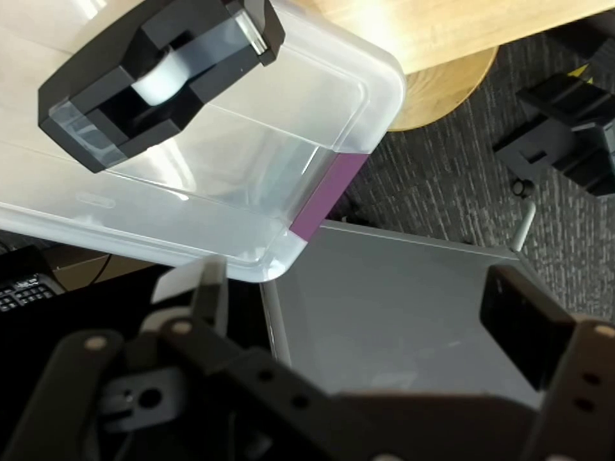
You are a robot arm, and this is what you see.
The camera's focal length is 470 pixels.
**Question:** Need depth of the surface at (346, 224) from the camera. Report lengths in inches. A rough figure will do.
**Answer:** 71 in from the camera.

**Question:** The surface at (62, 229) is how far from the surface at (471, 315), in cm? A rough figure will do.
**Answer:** They're about 139 cm apart.

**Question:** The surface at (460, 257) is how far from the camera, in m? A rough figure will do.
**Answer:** Roughly 1.86 m from the viewpoint.

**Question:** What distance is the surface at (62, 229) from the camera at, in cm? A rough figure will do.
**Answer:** 40 cm, roughly.

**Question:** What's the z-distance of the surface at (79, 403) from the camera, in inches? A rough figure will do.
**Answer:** It's 3 in away.

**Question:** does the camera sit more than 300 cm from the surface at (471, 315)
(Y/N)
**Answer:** N

